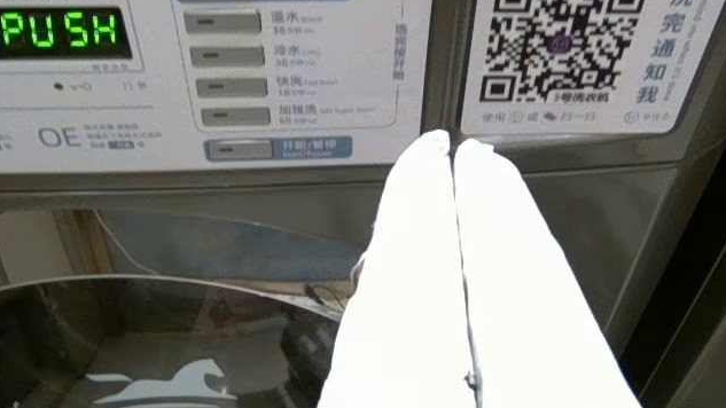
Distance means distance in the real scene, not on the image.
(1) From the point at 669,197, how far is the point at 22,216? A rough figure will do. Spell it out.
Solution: Thirty-two centimetres.
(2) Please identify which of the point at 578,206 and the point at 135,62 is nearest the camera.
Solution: The point at 135,62.
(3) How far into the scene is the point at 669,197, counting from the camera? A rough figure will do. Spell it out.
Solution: Thirty-nine centimetres.
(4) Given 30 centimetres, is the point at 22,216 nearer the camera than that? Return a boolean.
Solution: False
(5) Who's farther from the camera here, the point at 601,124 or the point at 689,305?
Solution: The point at 689,305.
